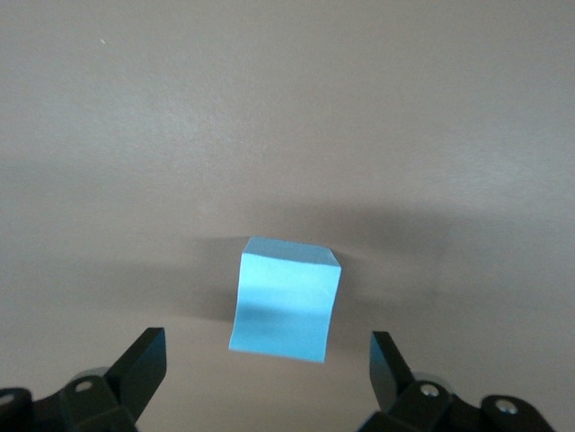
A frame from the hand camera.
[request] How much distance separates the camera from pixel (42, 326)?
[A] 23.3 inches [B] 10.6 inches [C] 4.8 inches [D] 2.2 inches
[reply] [B]
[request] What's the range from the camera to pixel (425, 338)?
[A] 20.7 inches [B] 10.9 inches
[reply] [B]
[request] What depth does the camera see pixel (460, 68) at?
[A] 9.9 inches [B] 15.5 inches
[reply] [A]
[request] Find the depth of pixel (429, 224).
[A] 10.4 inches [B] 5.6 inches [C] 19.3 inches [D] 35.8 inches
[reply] [A]
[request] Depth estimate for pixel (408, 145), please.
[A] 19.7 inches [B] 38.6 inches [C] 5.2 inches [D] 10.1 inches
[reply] [D]
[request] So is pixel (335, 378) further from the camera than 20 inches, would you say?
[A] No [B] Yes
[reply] [A]
